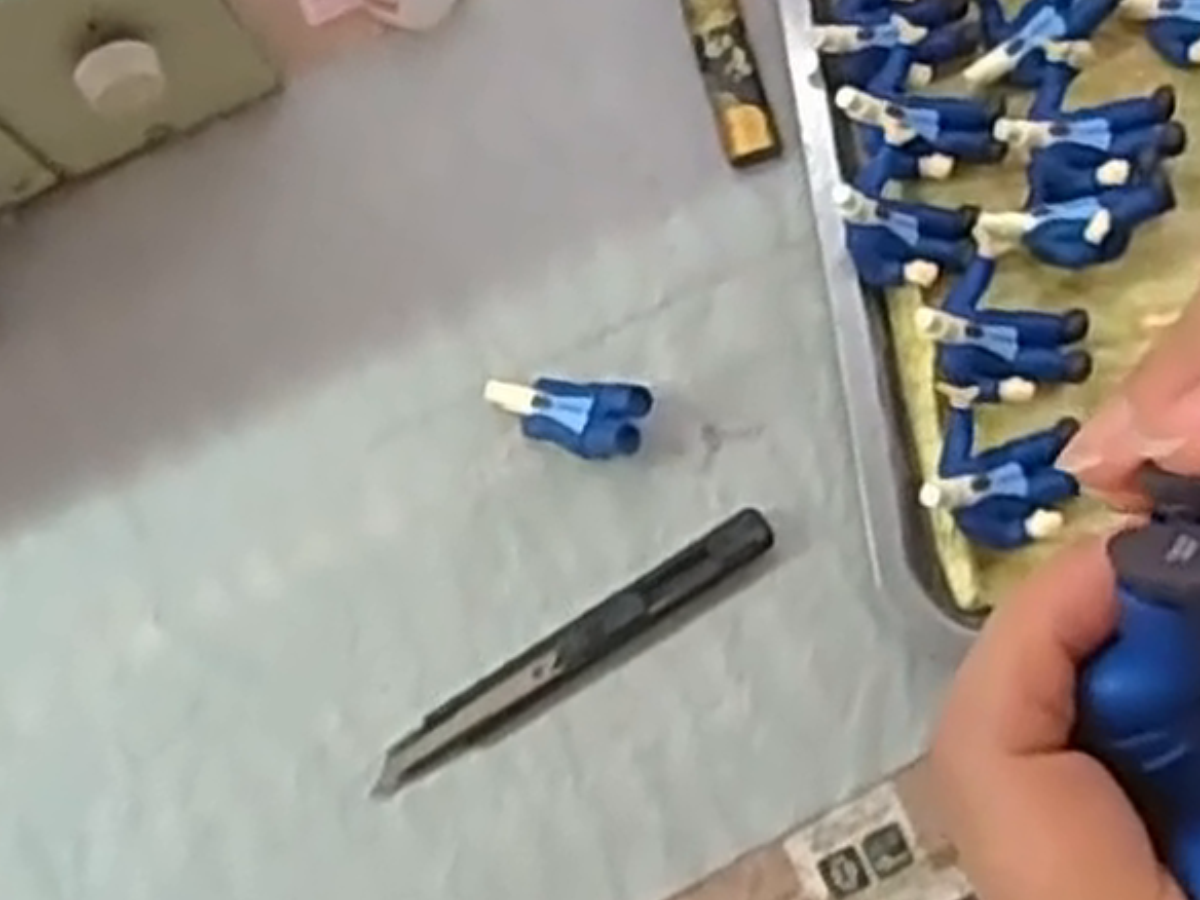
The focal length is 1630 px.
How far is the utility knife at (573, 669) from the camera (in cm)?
51.7
